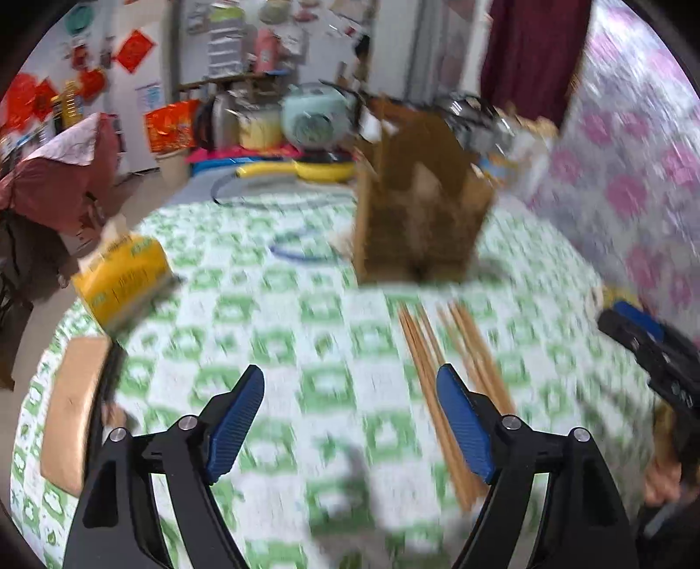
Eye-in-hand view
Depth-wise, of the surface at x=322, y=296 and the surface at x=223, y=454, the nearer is the surface at x=223, y=454.
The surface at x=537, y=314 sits 304mm from the camera.
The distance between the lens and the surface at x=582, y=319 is 307mm.
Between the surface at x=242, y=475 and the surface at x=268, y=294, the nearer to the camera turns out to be the surface at x=242, y=475.
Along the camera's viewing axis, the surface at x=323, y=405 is 204mm out.
